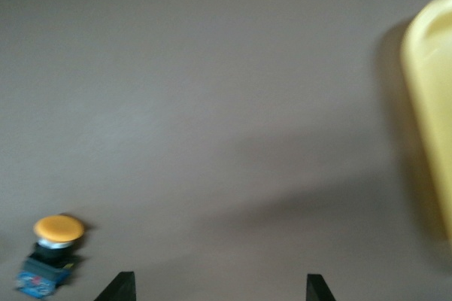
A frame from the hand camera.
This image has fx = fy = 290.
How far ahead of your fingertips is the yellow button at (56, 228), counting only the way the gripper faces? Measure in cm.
I'd say 11.4 cm.
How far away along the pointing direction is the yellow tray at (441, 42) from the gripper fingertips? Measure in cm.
The yellow tray at (441, 42): 12.5 cm.
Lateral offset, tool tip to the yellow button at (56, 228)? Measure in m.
Something like 0.167 m left.
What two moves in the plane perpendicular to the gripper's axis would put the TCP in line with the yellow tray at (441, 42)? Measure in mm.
Go 199 mm right and 169 mm up.
